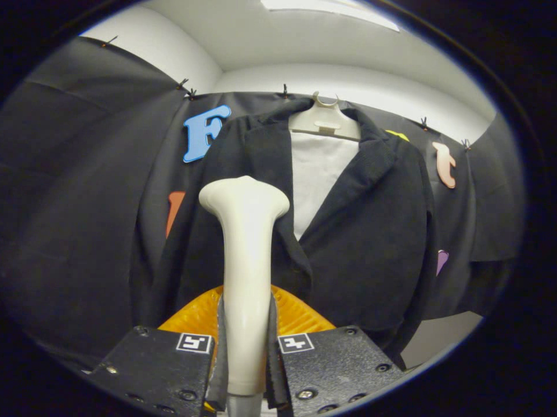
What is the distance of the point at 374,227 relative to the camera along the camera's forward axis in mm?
207

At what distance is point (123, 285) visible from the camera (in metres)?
0.574

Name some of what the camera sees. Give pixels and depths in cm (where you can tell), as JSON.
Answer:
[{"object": "white shirt", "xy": [317, 174], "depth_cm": 25.1}, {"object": "garment steamer", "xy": [245, 255], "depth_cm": 11.9}, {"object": "dark jacket", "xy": [366, 231], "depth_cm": 20.5}, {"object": "pale hanger", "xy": [325, 121]}]

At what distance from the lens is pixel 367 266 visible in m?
0.191

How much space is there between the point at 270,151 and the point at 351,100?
92.4 cm

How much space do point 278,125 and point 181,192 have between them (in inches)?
24.52

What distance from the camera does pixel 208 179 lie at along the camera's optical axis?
25.9 centimetres

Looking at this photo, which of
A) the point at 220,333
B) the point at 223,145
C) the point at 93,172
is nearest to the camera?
the point at 220,333

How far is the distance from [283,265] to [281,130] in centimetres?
22.6

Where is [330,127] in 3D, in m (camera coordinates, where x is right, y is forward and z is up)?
(0.095, 0.287, 0.159)

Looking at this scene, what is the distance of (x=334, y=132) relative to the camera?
281mm

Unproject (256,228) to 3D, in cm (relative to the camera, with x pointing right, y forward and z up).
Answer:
(-1.5, 13.2, -1.6)

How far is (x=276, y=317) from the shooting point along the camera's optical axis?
0.090m

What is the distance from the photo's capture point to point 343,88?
0.868 m

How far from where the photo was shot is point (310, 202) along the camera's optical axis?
0.770ft

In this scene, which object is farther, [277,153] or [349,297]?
[277,153]

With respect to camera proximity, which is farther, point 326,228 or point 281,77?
point 281,77

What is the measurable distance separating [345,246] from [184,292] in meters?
0.217
